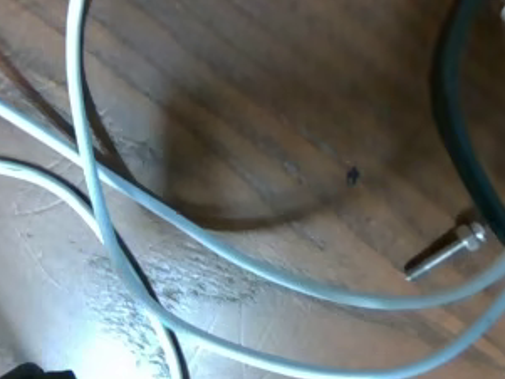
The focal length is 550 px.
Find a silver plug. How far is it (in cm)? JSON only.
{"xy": [468, 237], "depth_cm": 13.7}
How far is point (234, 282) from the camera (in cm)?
13.9
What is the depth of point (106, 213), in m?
0.129
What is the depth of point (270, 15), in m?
0.123
